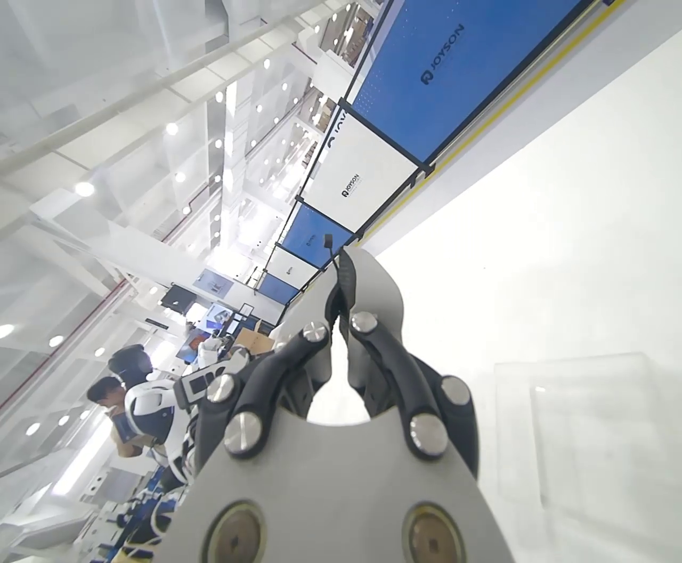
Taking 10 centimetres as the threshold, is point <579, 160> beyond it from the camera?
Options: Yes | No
Yes
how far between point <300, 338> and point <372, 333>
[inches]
1.0 inches
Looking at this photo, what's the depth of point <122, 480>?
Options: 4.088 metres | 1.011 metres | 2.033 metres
4.088 metres
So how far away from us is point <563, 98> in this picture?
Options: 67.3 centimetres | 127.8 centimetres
127.8 centimetres
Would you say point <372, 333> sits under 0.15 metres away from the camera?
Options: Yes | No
Yes
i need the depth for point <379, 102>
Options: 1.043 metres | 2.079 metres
2.079 metres
